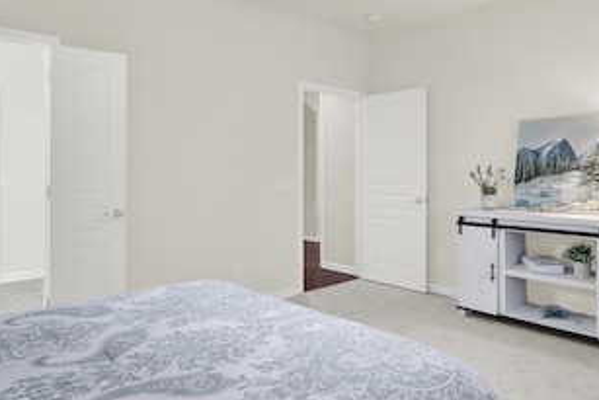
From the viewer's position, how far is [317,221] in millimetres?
8374

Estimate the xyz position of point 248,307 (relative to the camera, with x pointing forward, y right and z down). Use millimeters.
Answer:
(1916, -183, 406)

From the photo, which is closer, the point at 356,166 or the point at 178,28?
the point at 178,28

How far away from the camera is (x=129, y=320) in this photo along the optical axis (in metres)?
1.81

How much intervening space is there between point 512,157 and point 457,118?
2.17 ft

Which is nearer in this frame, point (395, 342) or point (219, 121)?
point (395, 342)

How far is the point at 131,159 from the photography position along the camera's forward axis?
12.1 feet

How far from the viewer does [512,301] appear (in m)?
3.76

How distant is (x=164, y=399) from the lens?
1.20 m

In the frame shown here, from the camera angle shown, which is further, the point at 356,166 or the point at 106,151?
the point at 356,166

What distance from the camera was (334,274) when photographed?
585cm

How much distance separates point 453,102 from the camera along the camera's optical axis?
177 inches

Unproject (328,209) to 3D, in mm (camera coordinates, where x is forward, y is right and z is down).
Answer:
(6314, 408, 113)

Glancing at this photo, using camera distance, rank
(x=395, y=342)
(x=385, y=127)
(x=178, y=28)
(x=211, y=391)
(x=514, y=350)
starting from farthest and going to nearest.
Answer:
(x=385, y=127)
(x=178, y=28)
(x=514, y=350)
(x=395, y=342)
(x=211, y=391)

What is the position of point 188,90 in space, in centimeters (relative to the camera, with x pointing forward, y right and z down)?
(397, -87, -88)

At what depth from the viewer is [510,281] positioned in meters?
3.76

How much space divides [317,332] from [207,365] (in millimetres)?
378

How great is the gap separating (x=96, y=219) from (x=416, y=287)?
2.95 m

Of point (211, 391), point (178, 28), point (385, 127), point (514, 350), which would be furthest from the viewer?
point (385, 127)

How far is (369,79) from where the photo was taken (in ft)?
17.3

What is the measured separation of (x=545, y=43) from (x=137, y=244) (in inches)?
140

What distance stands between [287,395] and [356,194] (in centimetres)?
437

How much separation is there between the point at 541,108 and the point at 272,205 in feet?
8.05
